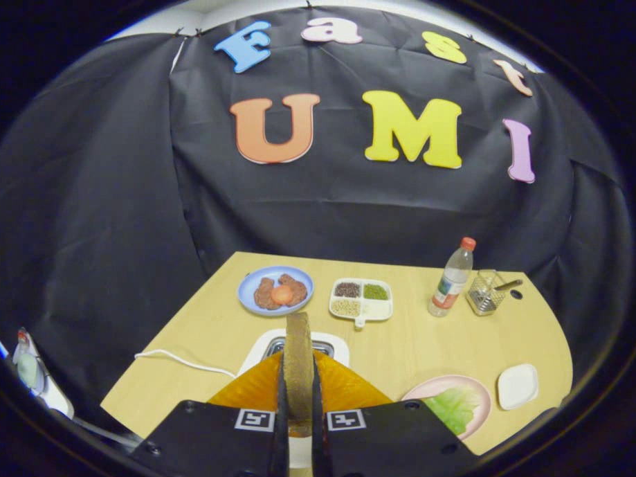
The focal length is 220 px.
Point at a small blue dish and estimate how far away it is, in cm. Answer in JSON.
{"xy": [273, 272], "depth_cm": 67.0}
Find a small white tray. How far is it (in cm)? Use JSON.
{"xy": [374, 309], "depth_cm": 51.2}
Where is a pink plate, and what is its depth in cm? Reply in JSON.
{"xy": [439, 383], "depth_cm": 28.3}
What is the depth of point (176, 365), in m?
0.34
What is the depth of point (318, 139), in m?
0.66
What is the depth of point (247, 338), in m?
0.45
